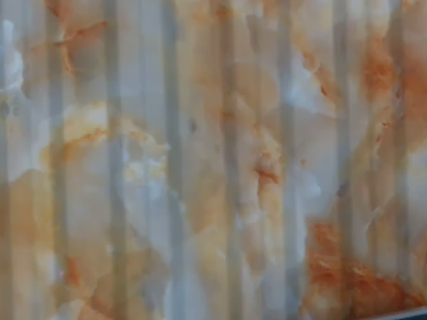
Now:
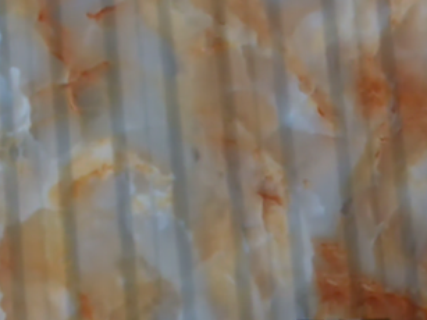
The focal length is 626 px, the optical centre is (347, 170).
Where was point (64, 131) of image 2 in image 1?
[57, 91]
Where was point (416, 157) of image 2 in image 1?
[417, 145]
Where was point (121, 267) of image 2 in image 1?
[111, 235]
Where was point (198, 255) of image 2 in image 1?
[190, 228]
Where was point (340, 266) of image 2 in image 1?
[332, 248]
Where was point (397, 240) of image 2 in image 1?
[391, 226]
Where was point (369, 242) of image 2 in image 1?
[363, 227]
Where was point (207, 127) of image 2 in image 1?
[206, 98]
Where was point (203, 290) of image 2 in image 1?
[193, 263]
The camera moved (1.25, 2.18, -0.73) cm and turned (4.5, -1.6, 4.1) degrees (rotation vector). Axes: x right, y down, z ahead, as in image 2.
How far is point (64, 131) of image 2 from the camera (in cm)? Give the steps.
In image 1: (57, 91)
Lens distortion: small
With the camera's turn undone = (57, 91) rotated by (-4.5, 1.6, -4.1) degrees = (76, 161)
Shift in y = 161 − 131 = 30 px
Pixels from centre = 161 − 170 = -9 px
Depth = (focal length × move down − pixels from centre × move ahead) ÷ shift = (626 × 2.18 − (-9) × (-0.73)) ÷ 30 = (1364.68 − 6.57) ÷ 30 = 1358.11 ÷ 30 = 45.3 cm
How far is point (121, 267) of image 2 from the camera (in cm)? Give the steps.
In image 1: (111, 235)
Lens distortion: small
With the camera's turn undone = (111, 235) rotated by (-4.5, 1.6, -4.1) degrees = (135, 300)
Shift in y = 300 − 267 = 33 px
Pixels from centre = 300 − 170 = 130 px
Depth = (focal length × move down − pixels from centre × move ahead) ÷ shift = (626 × 2.18 − 130 × (-0.73)) ÷ 33 = (1364.68 − (-94.9)) ÷ 33 = 1459.58 ÷ 33 = 44.2 cm
